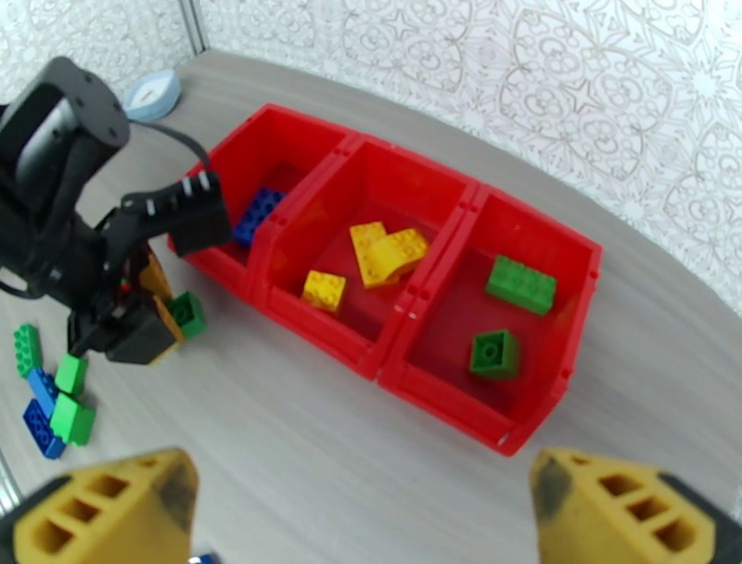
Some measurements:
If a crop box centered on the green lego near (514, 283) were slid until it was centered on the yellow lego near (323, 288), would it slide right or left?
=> left
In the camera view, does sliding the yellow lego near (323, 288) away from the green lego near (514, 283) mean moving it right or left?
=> left
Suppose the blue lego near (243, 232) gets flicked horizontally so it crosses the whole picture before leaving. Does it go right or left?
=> right
